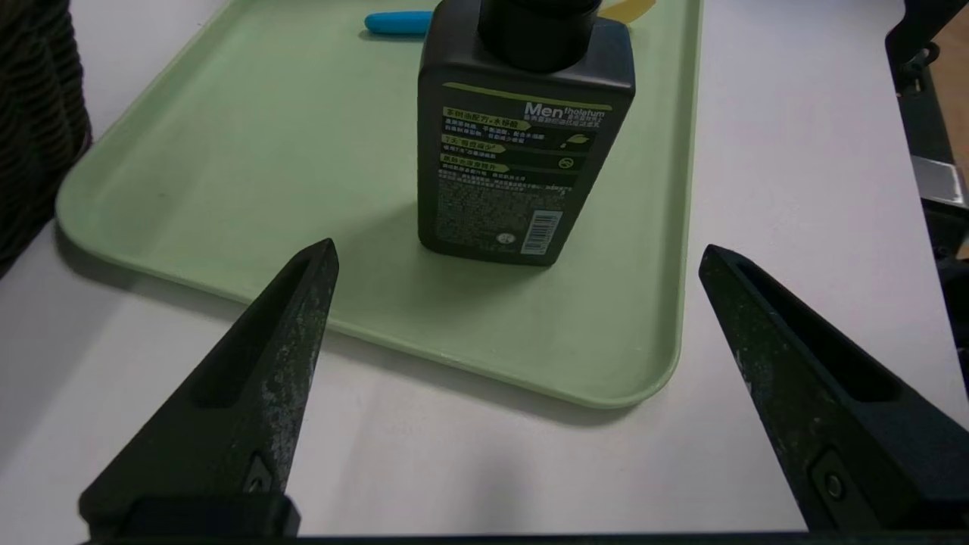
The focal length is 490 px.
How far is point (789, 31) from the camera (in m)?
0.34
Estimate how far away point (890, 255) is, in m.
0.26
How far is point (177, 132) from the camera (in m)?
0.24
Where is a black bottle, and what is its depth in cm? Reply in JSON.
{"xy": [526, 84], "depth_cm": 13.6}
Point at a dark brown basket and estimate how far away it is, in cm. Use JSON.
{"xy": [45, 123], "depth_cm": 18.3}
